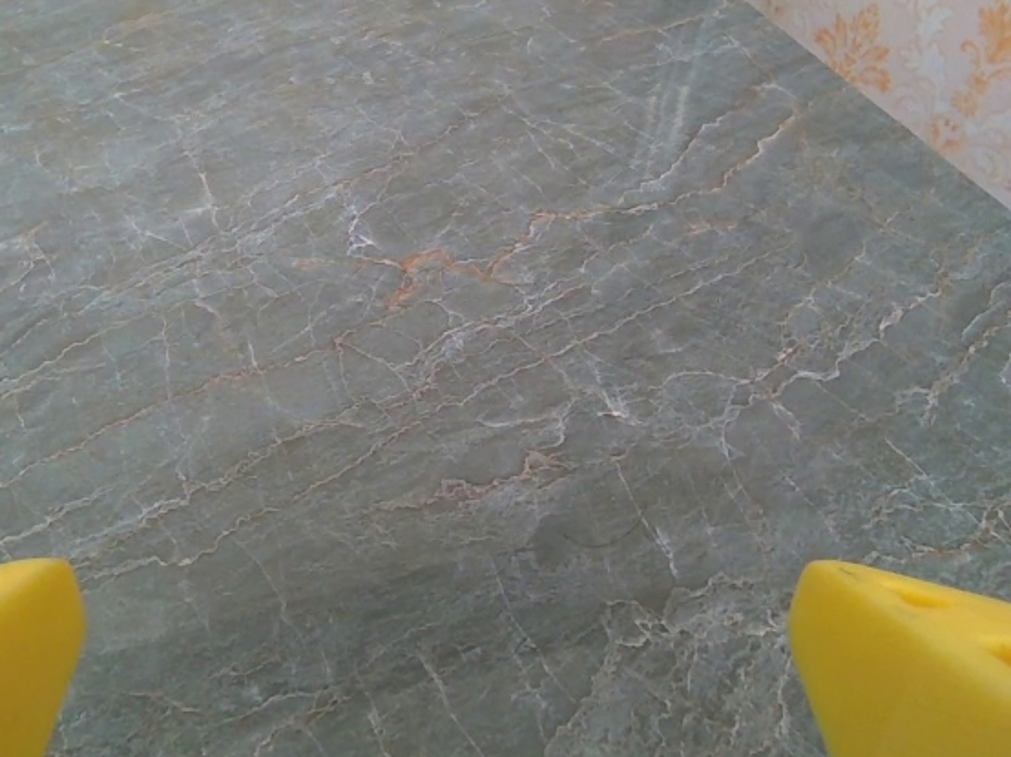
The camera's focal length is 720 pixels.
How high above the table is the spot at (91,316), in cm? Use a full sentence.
Relative to the table, the height of the spot at (91,316) is 0.0 centimetres.
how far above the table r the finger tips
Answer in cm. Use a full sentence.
To bring its tips level with the table, the hand must descend 7.1 centimetres.
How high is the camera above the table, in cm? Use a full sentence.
The camera is 16.5 centimetres above the table.
